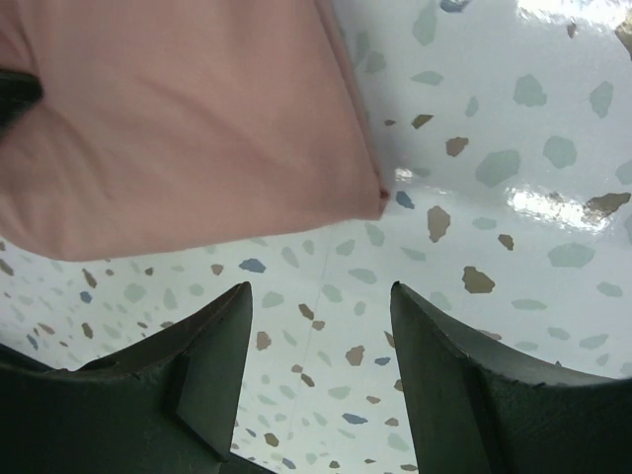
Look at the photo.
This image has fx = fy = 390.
Q: Answer this for the image: the surface at (51, 207) closer to the camera than the surface at (157, 53)?
A. Yes
B. No
A: B.
Q: Answer this for the image: the surface at (228, 241) closer to the camera than the surface at (232, 21)?
A. Yes
B. No
A: B.
Q: Depth estimate for the surface at (67, 47), please.
A. 5.1 cm
B. 10.4 cm
C. 43.1 cm
D. 21.1 cm
A: D.
Q: distance from the surface at (232, 21) to the surface at (201, 41)?
A. 2.0 cm
B. 4.2 cm
C. 0.5 cm
D. 1.0 cm
A: A.
